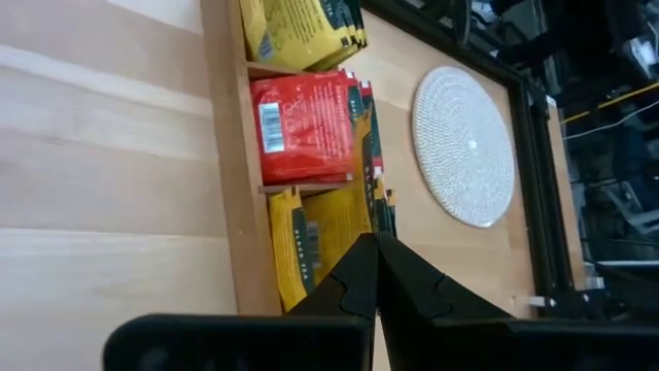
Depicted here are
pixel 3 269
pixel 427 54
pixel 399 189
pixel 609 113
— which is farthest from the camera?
pixel 609 113

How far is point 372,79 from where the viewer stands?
329 mm

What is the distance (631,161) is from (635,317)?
2094 millimetres

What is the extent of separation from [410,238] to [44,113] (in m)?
0.28

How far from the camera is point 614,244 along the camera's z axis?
8.523ft

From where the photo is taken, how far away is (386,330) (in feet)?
0.27

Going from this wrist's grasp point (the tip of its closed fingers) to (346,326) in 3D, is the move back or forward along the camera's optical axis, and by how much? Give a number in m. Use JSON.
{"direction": "back", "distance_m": 0.074}

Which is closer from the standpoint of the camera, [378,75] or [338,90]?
[338,90]

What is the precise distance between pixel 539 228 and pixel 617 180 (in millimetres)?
2210

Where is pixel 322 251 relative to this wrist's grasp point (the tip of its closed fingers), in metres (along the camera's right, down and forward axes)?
(-0.017, 0.022, 0.109)

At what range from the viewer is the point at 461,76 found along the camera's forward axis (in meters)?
0.41

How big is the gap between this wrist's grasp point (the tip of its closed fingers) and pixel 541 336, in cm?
7.5

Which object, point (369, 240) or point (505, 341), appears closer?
point (505, 341)

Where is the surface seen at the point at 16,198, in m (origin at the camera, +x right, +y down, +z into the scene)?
(-0.154, 0.005, 0.162)

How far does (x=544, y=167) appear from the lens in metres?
0.49

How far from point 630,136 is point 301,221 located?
104.37 inches

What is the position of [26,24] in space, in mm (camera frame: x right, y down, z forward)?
(-164, -88, 177)

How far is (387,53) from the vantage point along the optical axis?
0.35 m

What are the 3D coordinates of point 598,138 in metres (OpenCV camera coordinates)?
(1.727, -0.323, 2.141)

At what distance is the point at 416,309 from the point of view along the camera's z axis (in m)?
0.06

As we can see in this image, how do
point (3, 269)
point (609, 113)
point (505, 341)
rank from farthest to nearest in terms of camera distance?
point (609, 113), point (3, 269), point (505, 341)

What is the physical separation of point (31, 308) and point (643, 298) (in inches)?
29.15

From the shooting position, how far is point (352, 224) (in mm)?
203

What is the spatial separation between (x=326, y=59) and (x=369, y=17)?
0.16 meters

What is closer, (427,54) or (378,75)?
(378,75)

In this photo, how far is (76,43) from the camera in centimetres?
18.8

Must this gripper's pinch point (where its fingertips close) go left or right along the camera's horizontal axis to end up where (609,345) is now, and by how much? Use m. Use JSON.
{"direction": "right", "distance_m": 0.020}
